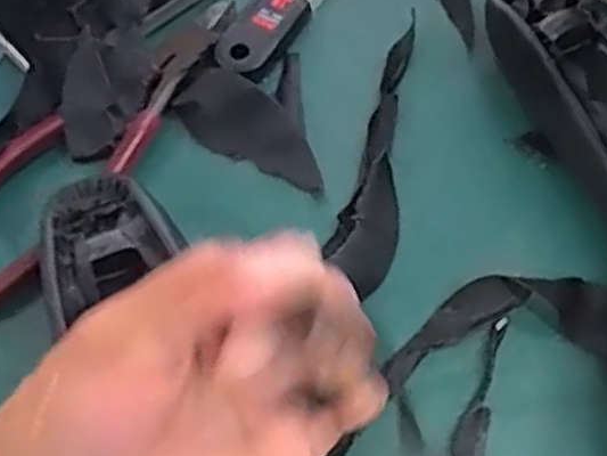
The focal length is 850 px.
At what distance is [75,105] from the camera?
36.5 cm

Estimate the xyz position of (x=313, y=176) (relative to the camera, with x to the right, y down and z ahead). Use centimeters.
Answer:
(0.5, -2.2, 35.5)

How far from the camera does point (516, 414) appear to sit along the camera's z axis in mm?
302

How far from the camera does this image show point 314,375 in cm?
23.9

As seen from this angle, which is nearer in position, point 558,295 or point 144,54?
point 558,295

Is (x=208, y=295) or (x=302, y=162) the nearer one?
(x=208, y=295)

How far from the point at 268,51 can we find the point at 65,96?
3.51 inches

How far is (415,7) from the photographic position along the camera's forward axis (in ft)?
1.27

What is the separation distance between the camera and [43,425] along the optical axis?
21.7 cm

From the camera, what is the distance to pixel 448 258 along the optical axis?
0.33 meters

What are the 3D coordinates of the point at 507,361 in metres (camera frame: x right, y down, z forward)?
(0.074, 0.048, 0.310)

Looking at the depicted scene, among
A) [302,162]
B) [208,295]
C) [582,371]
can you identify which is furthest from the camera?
[302,162]

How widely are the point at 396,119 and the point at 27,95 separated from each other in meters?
0.16

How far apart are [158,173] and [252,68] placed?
0.06 meters

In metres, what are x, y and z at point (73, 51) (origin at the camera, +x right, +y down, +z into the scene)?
(-0.098, -0.076, 0.367)

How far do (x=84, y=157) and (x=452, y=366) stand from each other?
17.7cm

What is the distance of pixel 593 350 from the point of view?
0.31 m

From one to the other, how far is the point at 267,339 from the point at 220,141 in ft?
0.54

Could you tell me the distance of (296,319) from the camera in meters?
0.21

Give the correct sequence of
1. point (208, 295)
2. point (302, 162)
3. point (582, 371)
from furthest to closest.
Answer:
point (302, 162) > point (582, 371) > point (208, 295)

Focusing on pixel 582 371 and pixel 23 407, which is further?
pixel 582 371

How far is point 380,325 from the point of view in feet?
1.06

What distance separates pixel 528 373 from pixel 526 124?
0.11 m
